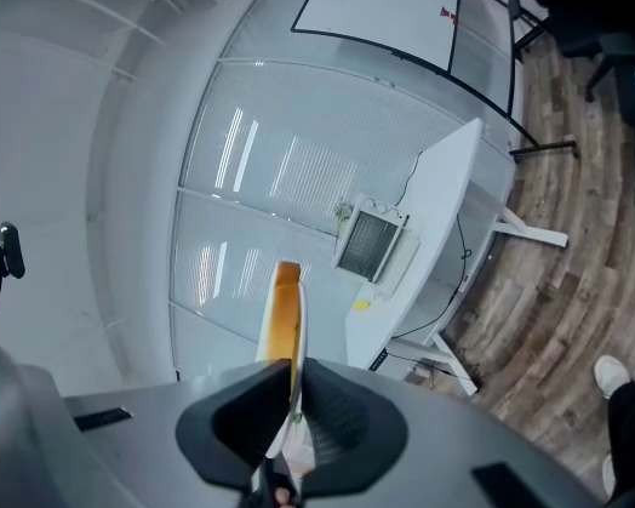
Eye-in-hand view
Need depth of the desk at pixel (442, 220) from the camera. (Unit: centimeters) Approximately 57.6 centimeters.
Please determine whether pixel (369, 176) is closer to the camera than the microwave at pixel (369, 243). (yes/no) No.
Depth estimate for pixel (358, 164), please. (Unit: centimeters) That's 111.7 centimeters.
Is it pixel (143, 192) or pixel (419, 170) that's farther from the camera? Pixel (143, 192).
Pixel (358, 164) is how far from the desk at pixel (442, 220), in centimeters? Somewhere around 72.4 centimeters.
Looking at this photo, what's the depth of pixel (233, 384), in centimeters? Looks like 6.0 centimeters.
Going by depth from the camera, is pixel (211, 330) the nearer one relative to pixel (372, 285)? (yes/no) No.
What distance is there between the microwave at pixel (369, 243) and pixel (143, 192), in centimeters? About 195.5 centimeters, straight-line.
